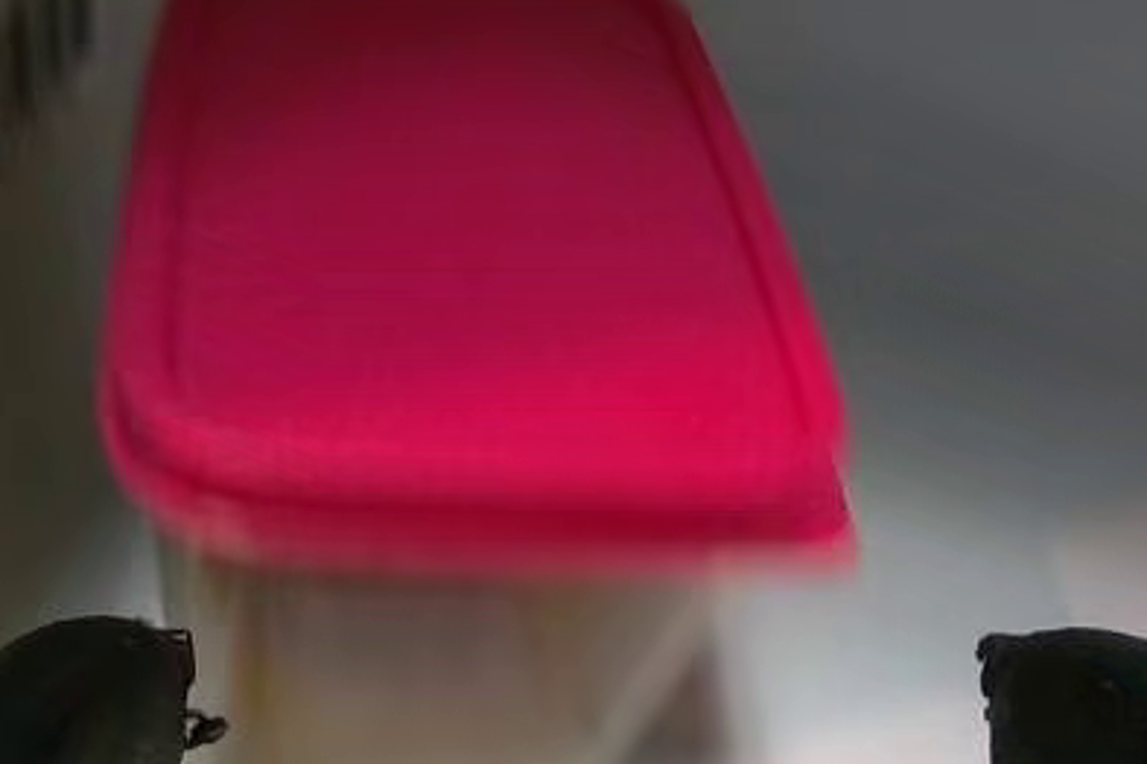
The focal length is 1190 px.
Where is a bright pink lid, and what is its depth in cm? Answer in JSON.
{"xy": [456, 301], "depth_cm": 9.9}
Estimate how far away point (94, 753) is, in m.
0.077
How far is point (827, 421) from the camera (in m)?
0.102
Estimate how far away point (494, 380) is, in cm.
9.4
